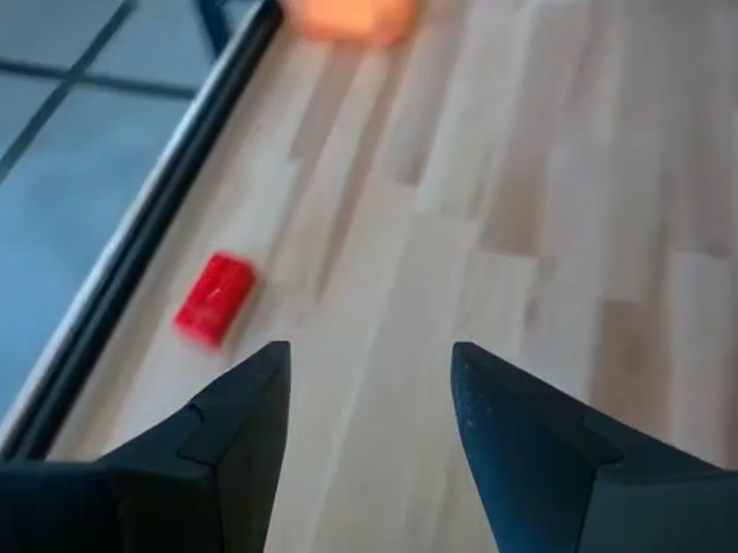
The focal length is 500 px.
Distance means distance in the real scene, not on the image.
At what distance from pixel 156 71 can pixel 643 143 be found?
1.862 metres

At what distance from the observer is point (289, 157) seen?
41.1cm

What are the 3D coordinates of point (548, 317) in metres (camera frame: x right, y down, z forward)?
(0.114, 0.026, 0.329)

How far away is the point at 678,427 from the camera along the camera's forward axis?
0.959ft

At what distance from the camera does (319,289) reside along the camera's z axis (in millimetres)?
349

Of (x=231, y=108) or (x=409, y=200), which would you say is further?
(x=231, y=108)

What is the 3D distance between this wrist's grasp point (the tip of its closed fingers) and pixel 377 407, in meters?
0.206

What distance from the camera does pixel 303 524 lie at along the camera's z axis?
27.7cm

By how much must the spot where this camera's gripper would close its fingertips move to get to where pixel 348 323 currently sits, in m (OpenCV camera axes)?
(-0.017, 0.011, 0.225)

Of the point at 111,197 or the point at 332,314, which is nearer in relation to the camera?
the point at 332,314

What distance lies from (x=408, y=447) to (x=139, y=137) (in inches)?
65.88

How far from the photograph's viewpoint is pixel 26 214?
1514mm

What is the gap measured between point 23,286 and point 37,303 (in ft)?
0.288

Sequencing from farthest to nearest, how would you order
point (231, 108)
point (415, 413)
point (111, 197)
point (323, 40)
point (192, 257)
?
1. point (111, 197)
2. point (323, 40)
3. point (231, 108)
4. point (192, 257)
5. point (415, 413)

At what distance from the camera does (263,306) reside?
1.130 feet

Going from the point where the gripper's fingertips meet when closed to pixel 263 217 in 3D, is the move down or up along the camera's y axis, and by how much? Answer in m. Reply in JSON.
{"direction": "up", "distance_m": 0.066}

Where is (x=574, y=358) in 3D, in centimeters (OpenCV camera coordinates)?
(12.5, 5.1, 31.5)

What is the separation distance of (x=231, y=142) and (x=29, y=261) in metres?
1.349

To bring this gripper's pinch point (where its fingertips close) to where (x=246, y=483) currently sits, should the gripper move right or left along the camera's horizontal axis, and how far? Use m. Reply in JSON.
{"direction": "left", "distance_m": 0.020}

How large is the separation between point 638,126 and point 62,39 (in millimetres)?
2316

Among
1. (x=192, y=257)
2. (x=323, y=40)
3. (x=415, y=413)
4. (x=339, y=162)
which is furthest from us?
(x=323, y=40)

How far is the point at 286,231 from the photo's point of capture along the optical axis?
0.374 metres

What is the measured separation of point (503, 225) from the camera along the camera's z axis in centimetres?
36.5

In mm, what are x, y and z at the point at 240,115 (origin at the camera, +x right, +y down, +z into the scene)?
(-115, -143, 438)

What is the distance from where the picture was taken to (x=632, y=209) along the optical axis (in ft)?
1.198

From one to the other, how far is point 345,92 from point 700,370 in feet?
1.108
